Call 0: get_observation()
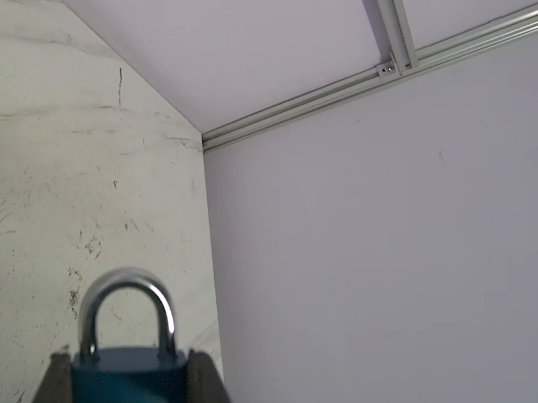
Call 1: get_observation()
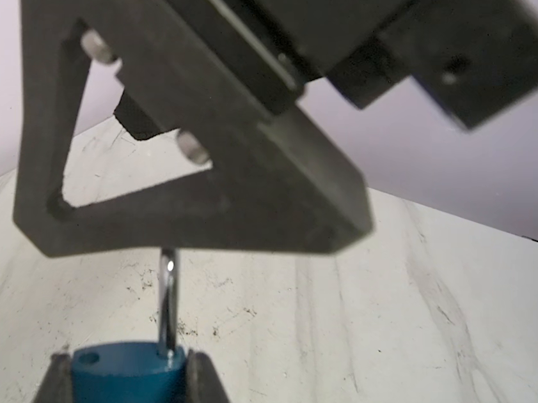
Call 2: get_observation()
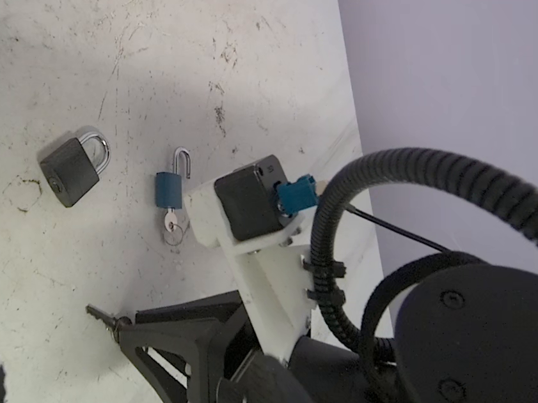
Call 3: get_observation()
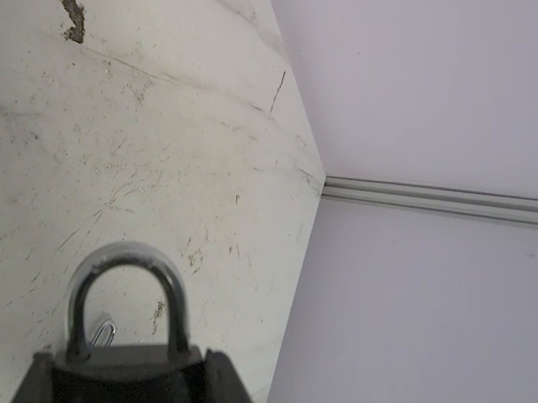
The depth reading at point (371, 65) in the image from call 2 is 764 mm.
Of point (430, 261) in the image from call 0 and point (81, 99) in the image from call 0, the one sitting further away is point (430, 261) in the image from call 0.
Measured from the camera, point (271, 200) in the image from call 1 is 69 mm away.
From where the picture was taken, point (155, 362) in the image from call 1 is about 94 mm away.
